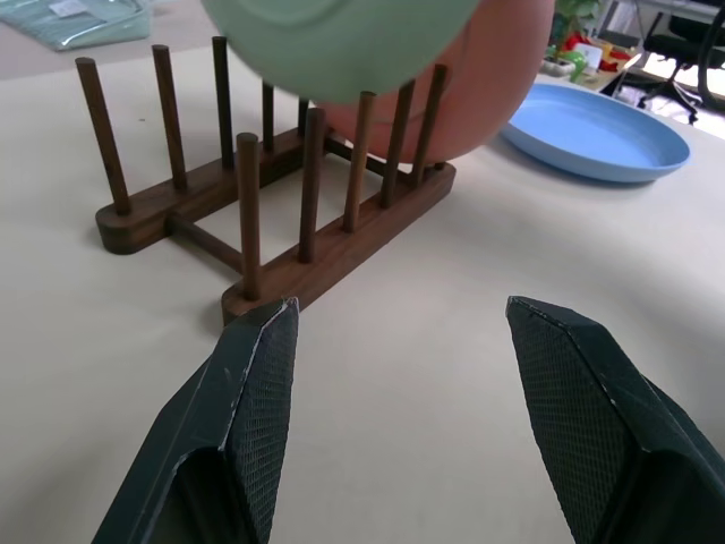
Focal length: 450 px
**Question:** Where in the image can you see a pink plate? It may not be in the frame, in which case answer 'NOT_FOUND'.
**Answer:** x=499, y=79

